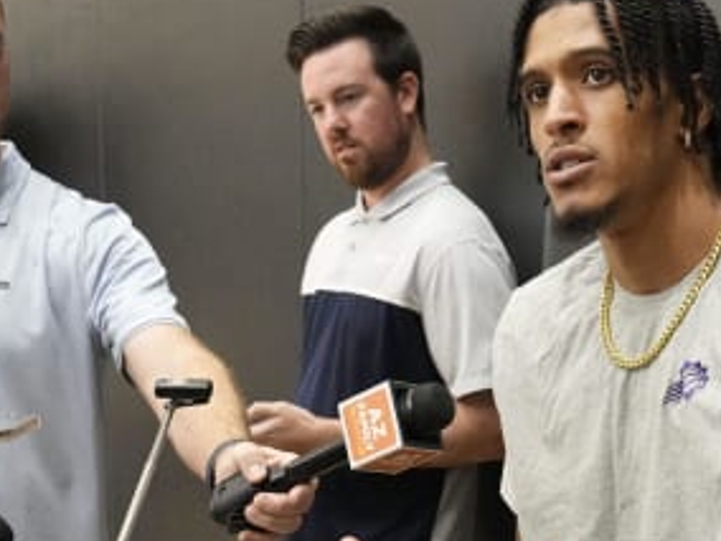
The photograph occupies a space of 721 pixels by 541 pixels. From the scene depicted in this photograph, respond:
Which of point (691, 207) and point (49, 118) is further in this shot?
point (49, 118)

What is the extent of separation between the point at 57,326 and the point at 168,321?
178 mm

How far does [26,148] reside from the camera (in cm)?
430

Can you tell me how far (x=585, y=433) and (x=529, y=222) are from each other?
859 millimetres

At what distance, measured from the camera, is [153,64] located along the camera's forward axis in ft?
11.2

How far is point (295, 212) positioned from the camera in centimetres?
282

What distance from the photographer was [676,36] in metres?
1.41

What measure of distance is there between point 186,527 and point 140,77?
4.36 ft

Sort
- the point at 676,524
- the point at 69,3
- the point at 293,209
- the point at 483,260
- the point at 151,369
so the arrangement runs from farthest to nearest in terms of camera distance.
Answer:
the point at 69,3 → the point at 293,209 → the point at 483,260 → the point at 151,369 → the point at 676,524

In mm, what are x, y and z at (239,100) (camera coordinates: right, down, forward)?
(-310, -434, 3022)

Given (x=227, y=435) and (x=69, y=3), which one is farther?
(x=69, y=3)

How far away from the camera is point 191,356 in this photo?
1.54 m

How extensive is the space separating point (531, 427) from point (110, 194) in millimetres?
2590

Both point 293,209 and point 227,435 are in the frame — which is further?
point 293,209

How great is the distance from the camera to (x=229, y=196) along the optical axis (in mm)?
3091

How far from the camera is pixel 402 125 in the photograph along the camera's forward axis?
7.35 ft

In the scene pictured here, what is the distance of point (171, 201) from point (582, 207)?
217 centimetres

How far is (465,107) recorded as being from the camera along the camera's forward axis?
7.50 feet

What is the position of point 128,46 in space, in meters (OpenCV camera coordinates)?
(-0.70, -0.67, 3.54)

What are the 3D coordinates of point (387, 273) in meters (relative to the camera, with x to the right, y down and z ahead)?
(0.05, 0.01, 2.10)

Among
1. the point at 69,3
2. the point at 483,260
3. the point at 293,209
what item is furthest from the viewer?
the point at 69,3

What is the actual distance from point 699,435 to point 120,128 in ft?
8.94

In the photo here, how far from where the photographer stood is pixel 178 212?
10.9 feet
